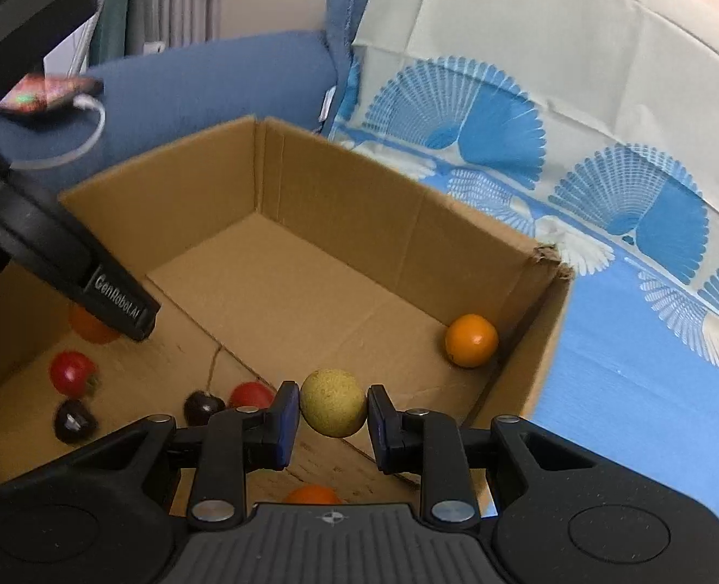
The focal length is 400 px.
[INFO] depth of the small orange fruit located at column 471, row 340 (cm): 28
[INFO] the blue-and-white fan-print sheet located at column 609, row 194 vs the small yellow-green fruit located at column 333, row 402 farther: blue-and-white fan-print sheet
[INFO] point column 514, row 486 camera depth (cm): 7
